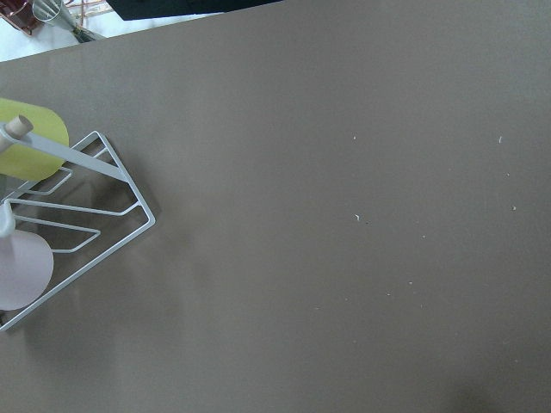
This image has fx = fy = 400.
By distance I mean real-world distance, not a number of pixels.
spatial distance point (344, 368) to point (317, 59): 13.2 in.
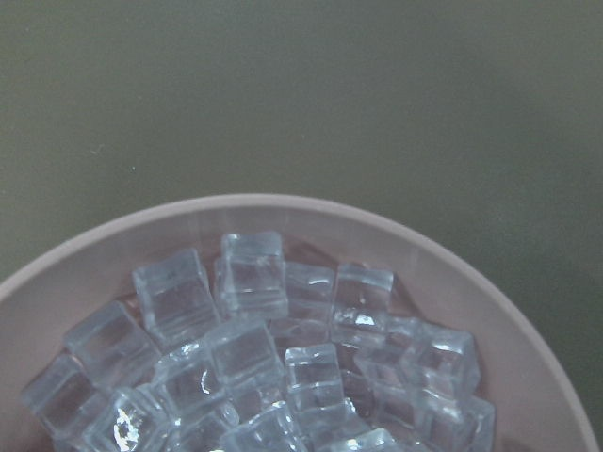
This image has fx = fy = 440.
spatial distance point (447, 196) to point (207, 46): 5.8 in.
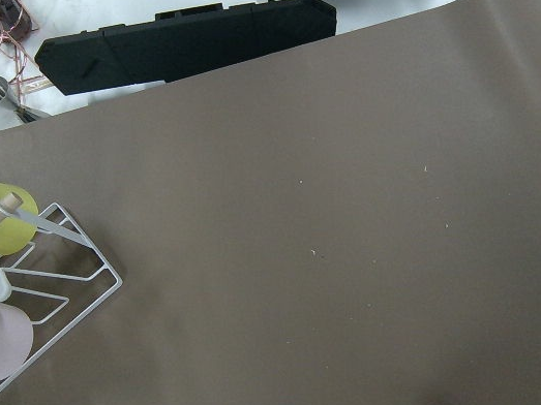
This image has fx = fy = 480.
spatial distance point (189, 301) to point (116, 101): 10.9 in.
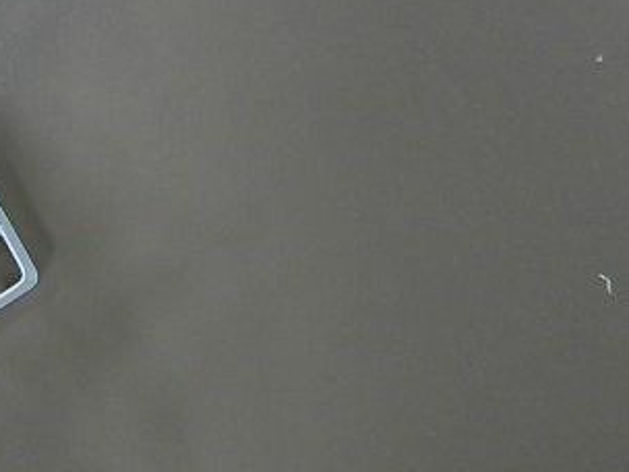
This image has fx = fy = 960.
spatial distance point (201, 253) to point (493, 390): 4.9 in.
